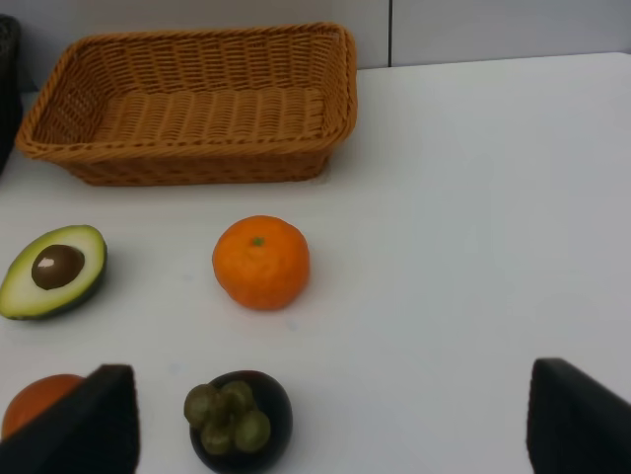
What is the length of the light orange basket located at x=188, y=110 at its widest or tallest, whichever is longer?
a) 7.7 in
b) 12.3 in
b
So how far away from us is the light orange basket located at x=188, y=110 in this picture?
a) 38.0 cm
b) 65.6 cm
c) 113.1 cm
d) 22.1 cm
b
